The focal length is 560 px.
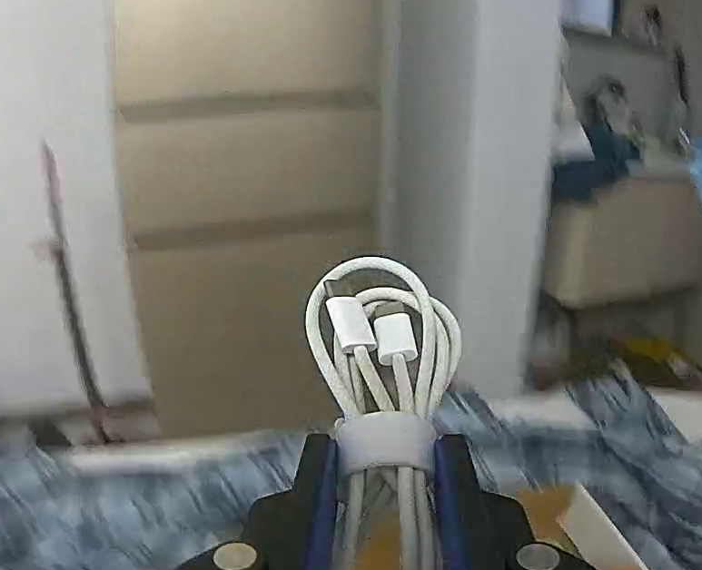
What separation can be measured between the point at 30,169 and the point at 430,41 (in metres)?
1.139

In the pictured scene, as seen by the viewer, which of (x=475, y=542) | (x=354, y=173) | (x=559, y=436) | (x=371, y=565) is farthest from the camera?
(x=354, y=173)

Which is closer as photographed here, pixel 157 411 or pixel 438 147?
pixel 157 411

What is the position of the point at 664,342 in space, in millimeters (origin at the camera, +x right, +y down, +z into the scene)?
(1348, 241, 2130)

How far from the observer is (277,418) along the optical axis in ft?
4.173

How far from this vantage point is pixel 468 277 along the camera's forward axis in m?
1.396

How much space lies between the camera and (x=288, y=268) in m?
1.148

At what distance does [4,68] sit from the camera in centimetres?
121.7

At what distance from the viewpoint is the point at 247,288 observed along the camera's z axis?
113.7 centimetres

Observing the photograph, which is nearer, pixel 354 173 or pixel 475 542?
pixel 475 542

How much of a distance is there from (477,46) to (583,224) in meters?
0.570

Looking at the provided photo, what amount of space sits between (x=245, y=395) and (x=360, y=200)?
0.500 metres

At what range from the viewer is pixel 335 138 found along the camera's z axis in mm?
1080

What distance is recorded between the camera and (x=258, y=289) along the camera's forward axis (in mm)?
1144

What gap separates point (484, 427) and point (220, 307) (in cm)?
77.6

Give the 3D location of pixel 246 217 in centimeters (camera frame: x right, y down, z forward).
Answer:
(-20.6, -13.3, 108.4)

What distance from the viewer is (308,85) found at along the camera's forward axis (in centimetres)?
102.6

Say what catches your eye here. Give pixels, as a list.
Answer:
- bundled white cable (386,348)
